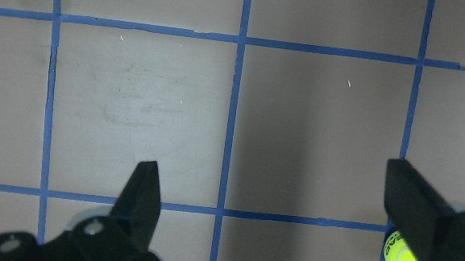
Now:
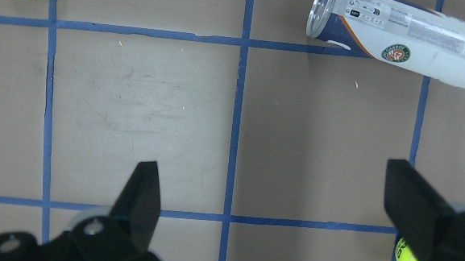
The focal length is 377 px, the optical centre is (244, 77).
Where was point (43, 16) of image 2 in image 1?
[48, 10]
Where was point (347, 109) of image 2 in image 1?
[340, 107]
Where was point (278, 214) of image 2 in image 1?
[270, 209]
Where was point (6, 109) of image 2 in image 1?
[9, 99]
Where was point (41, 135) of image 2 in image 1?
[41, 125]
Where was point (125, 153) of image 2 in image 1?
[122, 145]
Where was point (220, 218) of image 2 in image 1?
[213, 212]
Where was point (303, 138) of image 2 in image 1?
[296, 134]
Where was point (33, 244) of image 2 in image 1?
on the gripper
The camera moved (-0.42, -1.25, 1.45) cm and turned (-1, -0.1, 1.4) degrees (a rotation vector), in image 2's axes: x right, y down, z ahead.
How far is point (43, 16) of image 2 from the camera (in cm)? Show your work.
Same point in image 1: (48, 10)
Lens distortion: small
Corrected for the turn = (48, 10) rotated by (1, 0.1, -1.4) degrees = (47, 8)
Parallax in y = 8 - 16 = -8 px, too small to triangulate
Depth ~ 45.9 cm
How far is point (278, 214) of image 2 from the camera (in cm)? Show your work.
Same point in image 1: (270, 209)
Lens distortion: small
Corrected for the turn = (270, 209) rotated by (1, 0.1, -1.4) degrees = (274, 201)
Parallax in y = 201 - 214 = -13 px
Pixels from centre = 201 - 77 = 124 px
Depth = (focal length * move down - pixels from centre * move ahead) / parallax = (377 * (-1.25) - 124 * 1.45) / (-13) = (-471.25 - 179.8) / (-13) = -651.05 / (-13) = 50.1 cm
